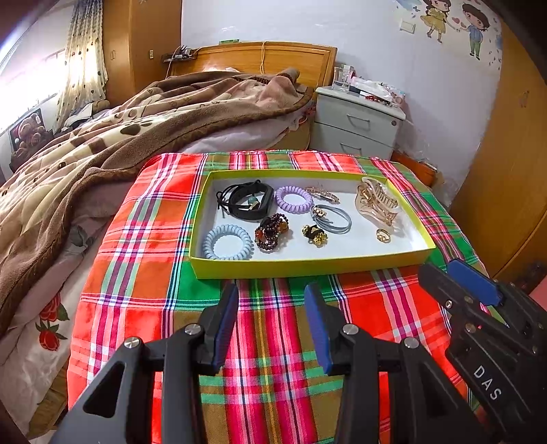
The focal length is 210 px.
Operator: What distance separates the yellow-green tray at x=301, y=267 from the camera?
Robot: 189 millimetres.
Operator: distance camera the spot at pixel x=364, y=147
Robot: 809 millimetres.
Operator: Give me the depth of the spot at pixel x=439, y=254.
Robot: 230 millimetres.
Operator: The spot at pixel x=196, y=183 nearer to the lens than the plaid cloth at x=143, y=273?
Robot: No.
